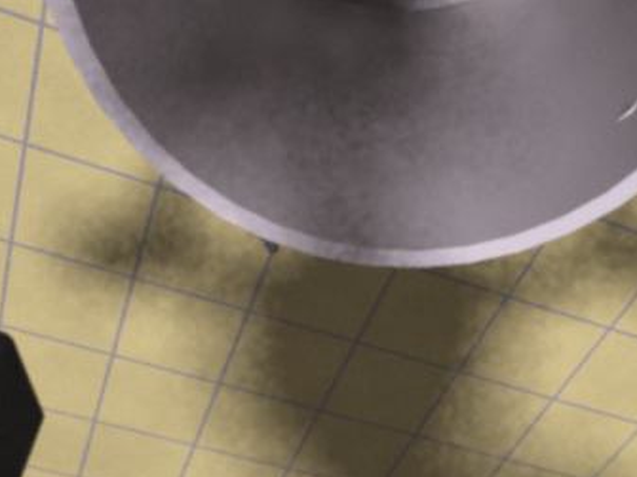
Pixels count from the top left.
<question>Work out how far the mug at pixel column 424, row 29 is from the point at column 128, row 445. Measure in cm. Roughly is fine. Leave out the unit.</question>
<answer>18</answer>
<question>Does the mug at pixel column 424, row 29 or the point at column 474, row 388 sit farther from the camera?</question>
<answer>point at column 474, row 388</answer>
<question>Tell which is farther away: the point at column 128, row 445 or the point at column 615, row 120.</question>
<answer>point at column 128, row 445</answer>
